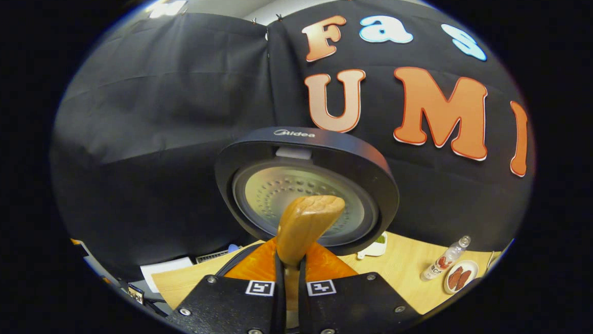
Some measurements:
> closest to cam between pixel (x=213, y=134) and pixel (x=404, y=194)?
Pixel (x=404, y=194), it seems.
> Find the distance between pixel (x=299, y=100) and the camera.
Somewhere near 82.5 cm.
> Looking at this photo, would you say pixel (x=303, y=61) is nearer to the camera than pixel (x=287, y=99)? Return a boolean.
True
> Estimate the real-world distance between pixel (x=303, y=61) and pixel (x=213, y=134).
Close to 63.3 cm.
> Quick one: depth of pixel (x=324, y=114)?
Roughly 71.6 cm from the viewpoint.
